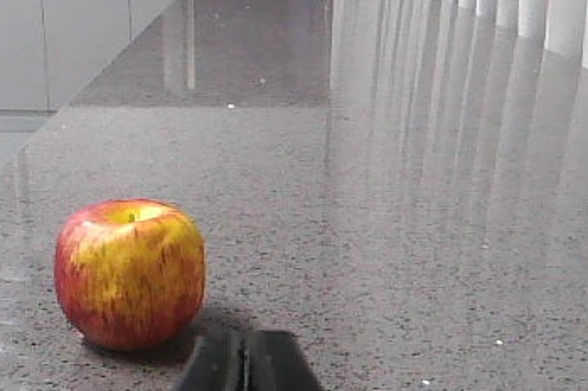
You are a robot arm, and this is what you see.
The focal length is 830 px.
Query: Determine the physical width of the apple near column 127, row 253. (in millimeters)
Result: 70
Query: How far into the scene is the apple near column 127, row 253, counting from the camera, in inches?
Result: 14.8
